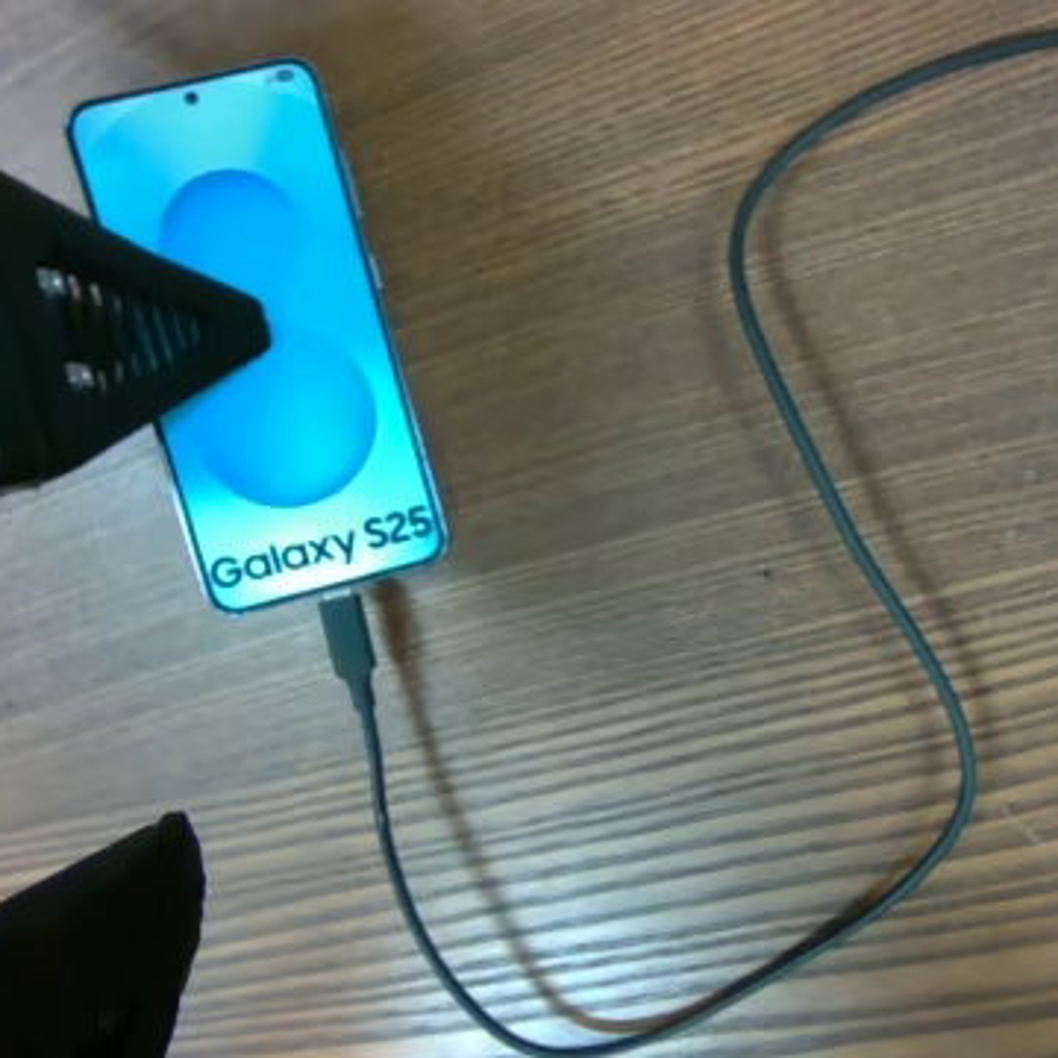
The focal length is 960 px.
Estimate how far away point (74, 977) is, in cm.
7.5
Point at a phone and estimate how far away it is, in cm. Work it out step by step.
Location: (210, 160)
Edges: (187, 82), (336, 583)
Span in the image = √((336 − 187)² + (583 − 82)²) = 523 px
Actual span ≈ 14.5 cm
Distance = focal length × actual span ÷ span in the image = 960 × 14.5 ÷ 523 = 26.6 cm
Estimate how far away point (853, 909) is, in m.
0.28
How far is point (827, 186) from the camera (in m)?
0.25
